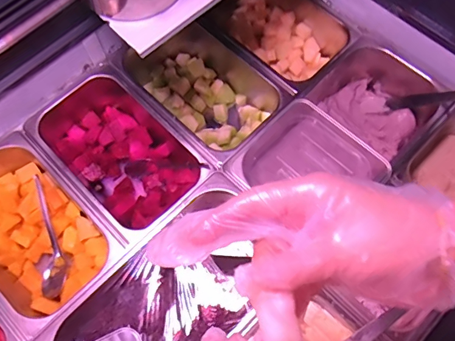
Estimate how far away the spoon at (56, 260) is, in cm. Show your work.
Edges: (40, 181), (43, 295)
Actual size parallel to the image plane ≈ 16.4 cm
Size in the image = √((43 - 40)² + (295 - 181)²) = 114 px
Focal length ≈ 440 px
Distance from the camera = focal length × actual size / size in the image = 440 × 16.4 / 114 = 63.3 cm
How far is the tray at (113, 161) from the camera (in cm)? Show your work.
Edges: (59, 102), (172, 206)
Actual size parallel to the image plane ≈ 23.9 cm
Size in the image = √((172 - 59)² + (206 - 102)²) = 154 px
Distance from the camera = focal length × actual size / size in the image = 440 × 23.9 / 154 = 68.3 cm
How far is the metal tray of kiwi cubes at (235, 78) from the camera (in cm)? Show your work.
Edges: (123, 67), (234, 150)
Actual size parallel to the image plane ≈ 23.0 cm
Size in the image = √((234 - 123)² + (150 - 67)²) = 139 px
Distance from the camera = focal length × actual size / size in the image = 440 × 23.0 / 139 = 72.8 cm
